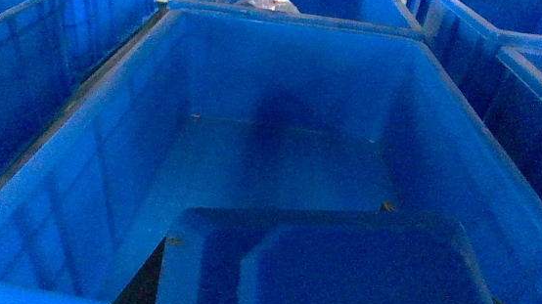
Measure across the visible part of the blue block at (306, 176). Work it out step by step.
Real size ~ 33.4 cm
Edge pixels: (9, 181), (520, 173)
Apparent size = sqrt((520 - 9)**2 + (181 - 173)**2) = 511 px
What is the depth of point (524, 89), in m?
0.460
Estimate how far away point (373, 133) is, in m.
0.572
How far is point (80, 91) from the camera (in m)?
0.632
